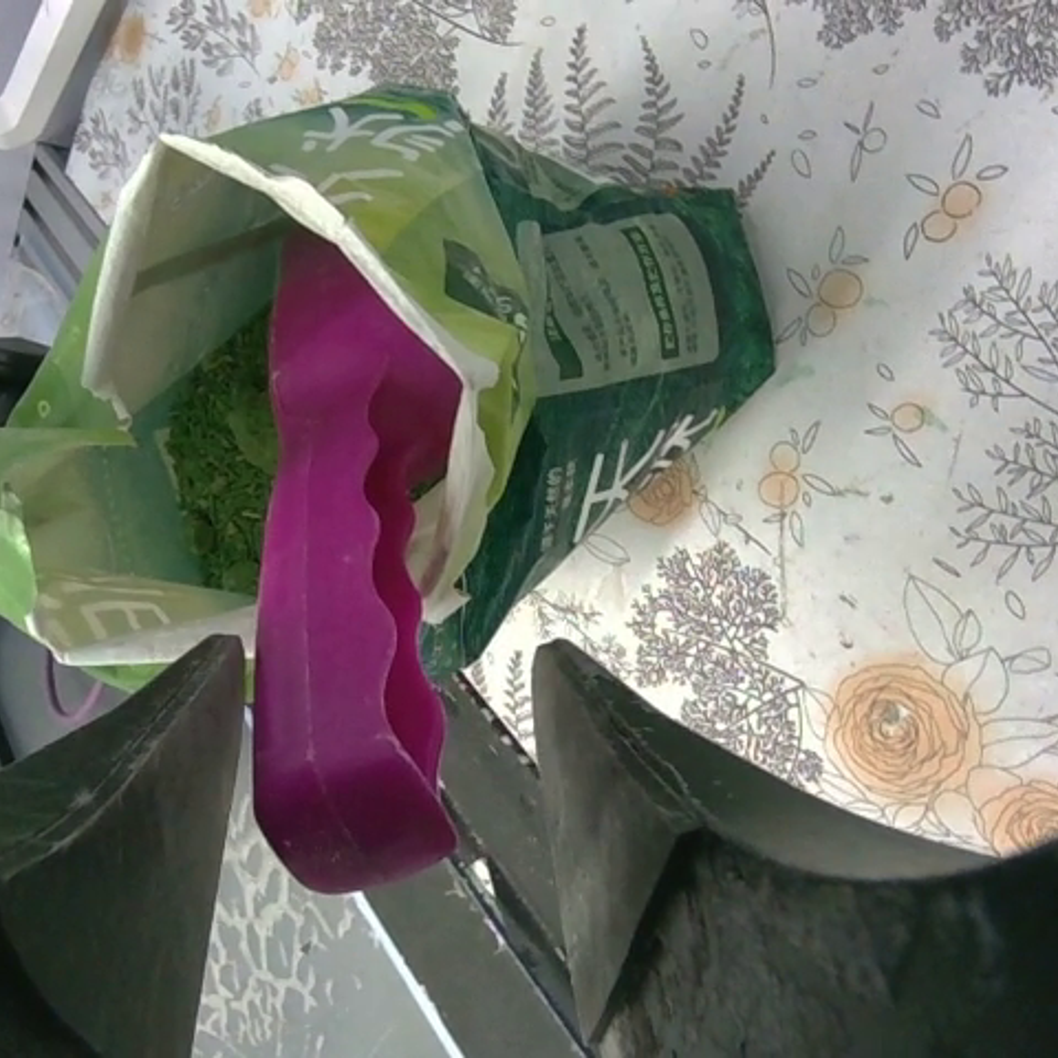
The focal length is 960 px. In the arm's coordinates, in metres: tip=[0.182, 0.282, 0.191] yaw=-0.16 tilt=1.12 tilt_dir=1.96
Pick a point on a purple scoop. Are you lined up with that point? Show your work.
Purple scoop: pixel (342, 574)
Spot straight below the gripper: (869, 601)
Offset right in the picture ≈ 0.007 m (measured in the arm's xy plane; from this camera angle, the point appears left of the landing spot)
Offset up in the picture ≈ 0.013 m
Picture right, in the arm's axes = (cos(yaw), sin(yaw)) = (cos(-0.16), sin(-0.16)) = (0.987, -0.159)
Picture up, in the arm's axes = (-sin(yaw), cos(yaw)) = (0.159, 0.987)
Move = offset right · picture right + offset up · picture up = 0.007 · (0.987, -0.159) + 0.013 · (0.159, 0.987) = (0.009, 0.012) m
New position = tip + move = (0.182, 0.282) + (0.009, 0.012) = (0.191, 0.294) m
Length of the move = √(0.009² + 0.012²) = 0.015 m
Lined up (within 0.02 m)? 0.015 < 0.02, so yes
